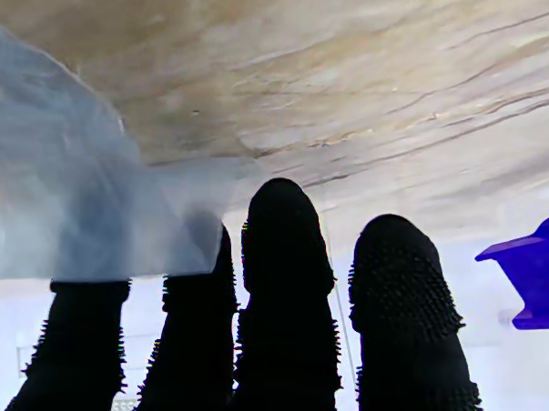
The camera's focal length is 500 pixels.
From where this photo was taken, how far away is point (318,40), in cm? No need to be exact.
Roughly 8 cm from the viewpoint.
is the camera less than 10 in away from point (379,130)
yep
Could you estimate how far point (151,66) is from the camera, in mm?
Around 78 mm.
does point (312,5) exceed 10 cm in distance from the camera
nope
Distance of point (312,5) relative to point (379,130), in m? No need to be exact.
My estimate is 0.06 m.
